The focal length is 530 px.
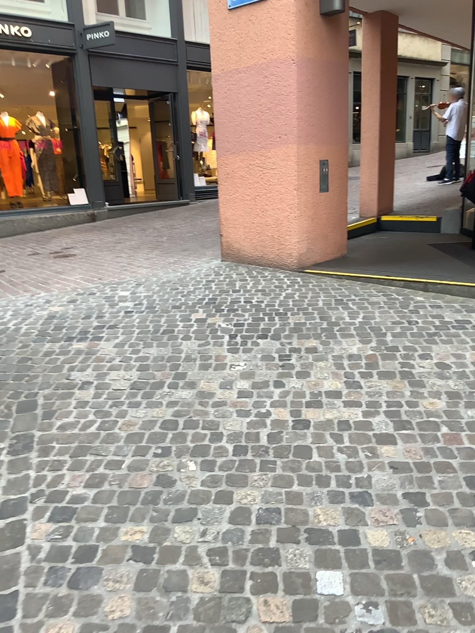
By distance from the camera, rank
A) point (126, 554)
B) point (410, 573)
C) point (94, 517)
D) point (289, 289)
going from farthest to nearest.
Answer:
1. point (289, 289)
2. point (94, 517)
3. point (126, 554)
4. point (410, 573)

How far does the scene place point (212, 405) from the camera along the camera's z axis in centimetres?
283

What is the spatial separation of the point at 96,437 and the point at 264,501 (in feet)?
3.15

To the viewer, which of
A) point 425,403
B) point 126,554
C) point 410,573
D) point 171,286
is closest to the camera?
point 410,573

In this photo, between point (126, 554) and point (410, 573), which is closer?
point (410, 573)

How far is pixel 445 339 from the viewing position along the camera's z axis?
3.42 m

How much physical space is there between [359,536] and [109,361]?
6.66 feet

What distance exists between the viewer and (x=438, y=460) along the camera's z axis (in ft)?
7.46

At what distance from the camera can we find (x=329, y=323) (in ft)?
12.5

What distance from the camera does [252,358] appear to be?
3.33 metres

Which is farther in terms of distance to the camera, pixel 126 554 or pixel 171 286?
pixel 171 286

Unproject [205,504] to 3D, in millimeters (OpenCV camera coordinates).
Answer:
(-125, 782, 2117)

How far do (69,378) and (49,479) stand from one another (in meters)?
0.98

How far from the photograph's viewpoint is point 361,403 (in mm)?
2777

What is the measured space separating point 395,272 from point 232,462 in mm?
3025

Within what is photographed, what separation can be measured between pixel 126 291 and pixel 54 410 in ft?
6.75

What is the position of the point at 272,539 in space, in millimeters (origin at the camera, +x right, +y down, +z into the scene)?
(130, 837, 1923)

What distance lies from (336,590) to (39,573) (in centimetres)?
103

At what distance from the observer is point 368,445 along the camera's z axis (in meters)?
2.42

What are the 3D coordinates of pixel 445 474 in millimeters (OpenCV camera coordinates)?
(867, 686, 2189)

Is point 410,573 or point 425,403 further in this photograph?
point 425,403

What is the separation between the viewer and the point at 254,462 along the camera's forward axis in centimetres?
235

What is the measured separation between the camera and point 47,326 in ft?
13.4
